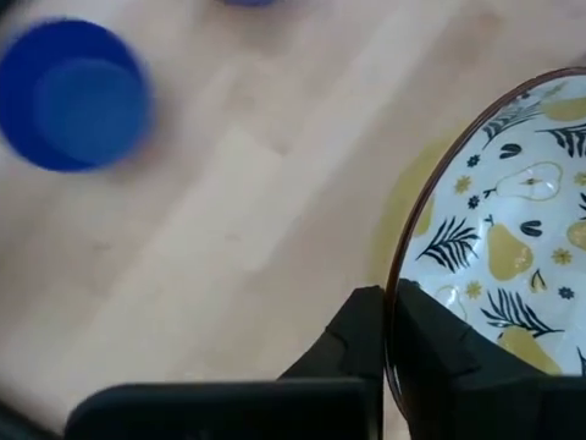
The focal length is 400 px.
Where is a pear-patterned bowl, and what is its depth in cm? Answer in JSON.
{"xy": [531, 246], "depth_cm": 16.1}
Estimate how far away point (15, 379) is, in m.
0.34
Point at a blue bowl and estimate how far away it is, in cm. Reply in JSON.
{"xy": [70, 89], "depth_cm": 34.2}
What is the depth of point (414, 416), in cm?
7.9
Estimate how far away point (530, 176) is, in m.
0.15
